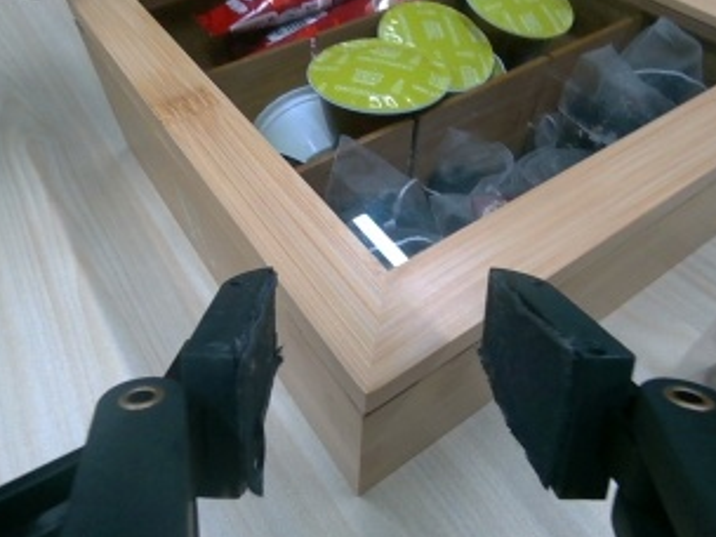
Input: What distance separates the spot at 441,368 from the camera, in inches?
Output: 5.1in.
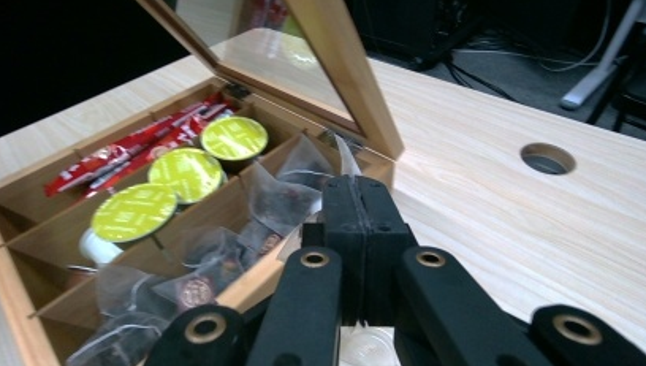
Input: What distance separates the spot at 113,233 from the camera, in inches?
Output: 8.3in.
